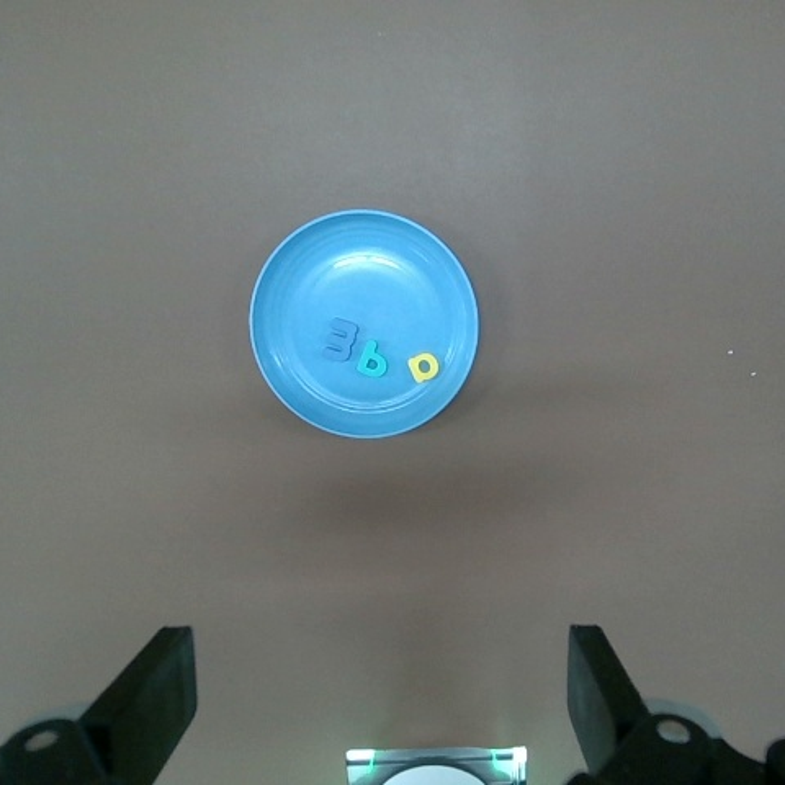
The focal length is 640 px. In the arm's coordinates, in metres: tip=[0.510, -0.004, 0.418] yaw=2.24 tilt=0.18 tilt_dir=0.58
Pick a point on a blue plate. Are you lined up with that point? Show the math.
Blue plate: at (288, 278)
Where the gripper would land: (418, 344)
Gap right in the picture ~ -0.112 m
Gap up in the picture ~ 0.062 m
Picture right, in the arm's axes = (cos(yaw), sin(yaw)) = (cos(2.24), sin(2.24)) = (-0.620, 0.784)
Picture up, in the arm's axes = (-sin(yaw), cos(yaw)) = (-0.784, -0.620)
Move = gap right * picture right + gap up * picture up = -0.112 * (-0.620, 0.784) + 0.062 * (-0.784, -0.620) = (0.021, -0.126) m
Target = tip + move = (0.510, -0.004) + (0.021, -0.126) = (0.531, -0.130) m
Length of the move = sqrt(0.021**2 + (-0.126)**2) = 0.128 m
Lined up (within 0.02 m)? 0.128 >= 0.02, so no
